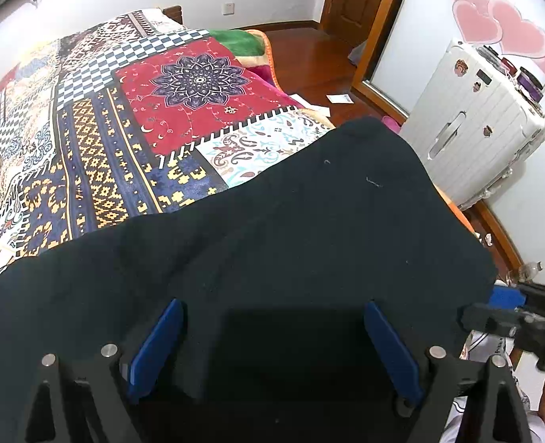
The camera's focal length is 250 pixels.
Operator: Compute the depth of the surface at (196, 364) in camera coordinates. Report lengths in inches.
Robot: About 3.7 inches
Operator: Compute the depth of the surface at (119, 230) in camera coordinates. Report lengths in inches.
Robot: About 4.5 inches
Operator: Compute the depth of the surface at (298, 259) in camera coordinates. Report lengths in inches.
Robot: About 4.9 inches
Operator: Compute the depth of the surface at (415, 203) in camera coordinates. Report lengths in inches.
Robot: About 6.0 inches
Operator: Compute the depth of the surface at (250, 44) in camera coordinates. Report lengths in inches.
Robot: About 12.1 inches
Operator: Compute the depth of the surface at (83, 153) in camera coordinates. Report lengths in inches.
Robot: About 6.8 inches
